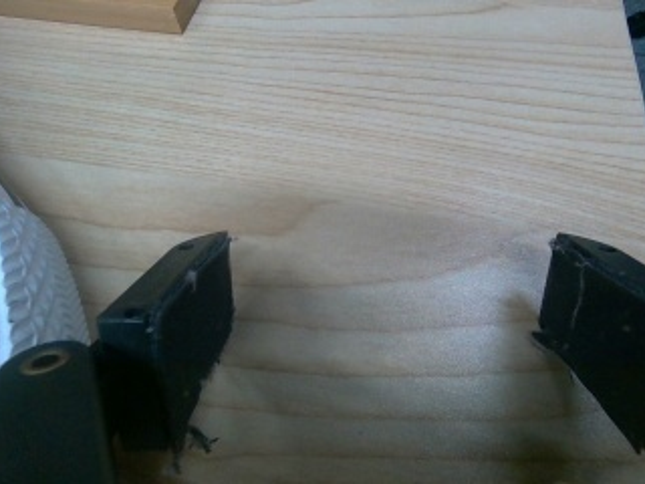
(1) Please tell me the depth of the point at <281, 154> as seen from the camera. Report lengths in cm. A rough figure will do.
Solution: I'd estimate 13 cm.
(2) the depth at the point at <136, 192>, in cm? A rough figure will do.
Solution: 13 cm or so.
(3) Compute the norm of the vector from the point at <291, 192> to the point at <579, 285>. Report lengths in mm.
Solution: Roughly 75 mm.
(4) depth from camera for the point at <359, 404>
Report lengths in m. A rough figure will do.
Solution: The point at <359, 404> sits about 0.10 m away.
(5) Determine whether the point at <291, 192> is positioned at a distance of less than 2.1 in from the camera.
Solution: no
